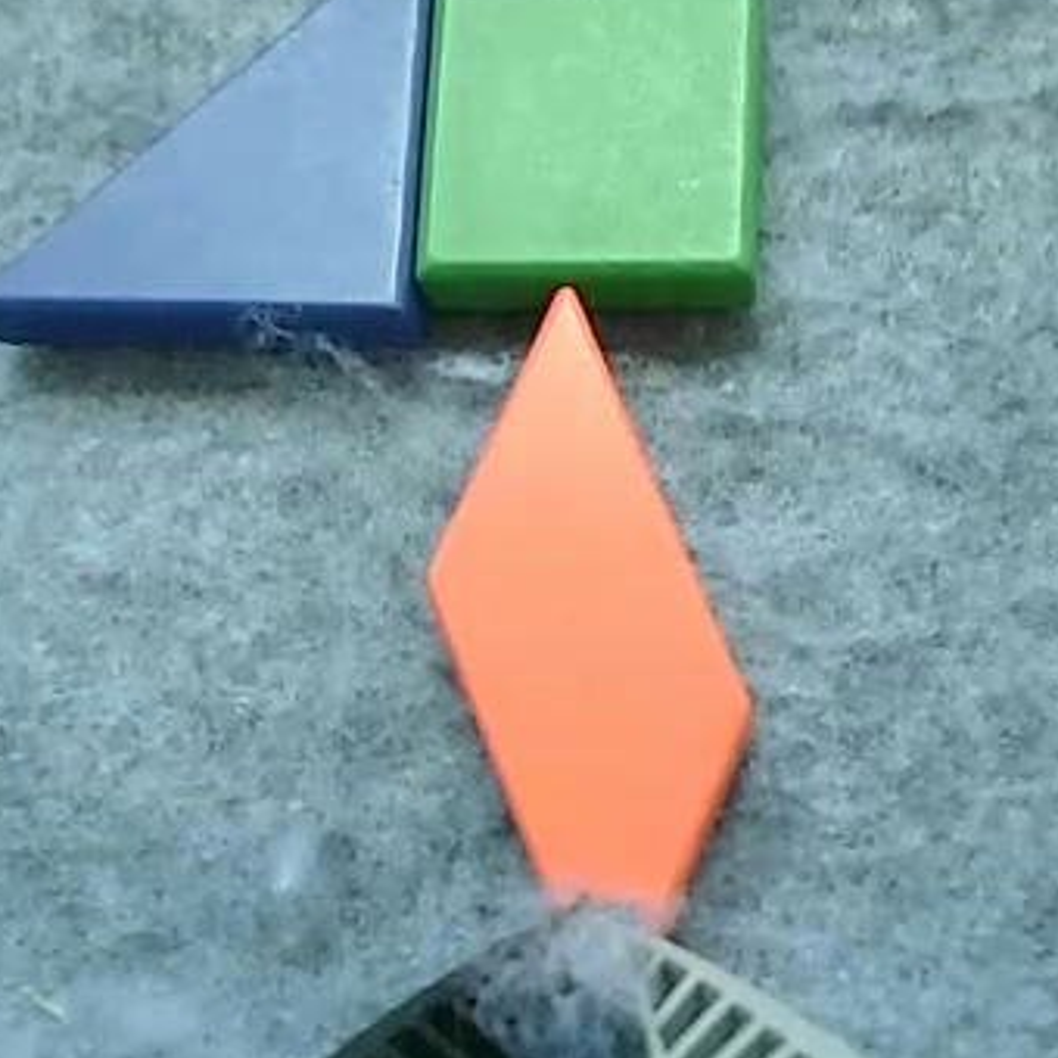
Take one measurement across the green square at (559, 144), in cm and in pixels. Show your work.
Actual span ≈ 3.4 cm
Edges: (424, 144), (760, 144)
Span in the image = 760 - 424 = 336 px
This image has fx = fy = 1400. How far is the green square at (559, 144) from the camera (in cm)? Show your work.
Distance = focal length × actual span / span in the image = 1400 × 3.4 / 336 = 14.2 cm
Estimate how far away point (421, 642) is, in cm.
14.3
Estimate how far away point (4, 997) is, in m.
0.140
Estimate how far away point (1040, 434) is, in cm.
14.4
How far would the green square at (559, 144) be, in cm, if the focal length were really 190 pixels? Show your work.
Distance = focal length × actual span / span in the image = 190 × 3.4 / 336 = 1.9 cm
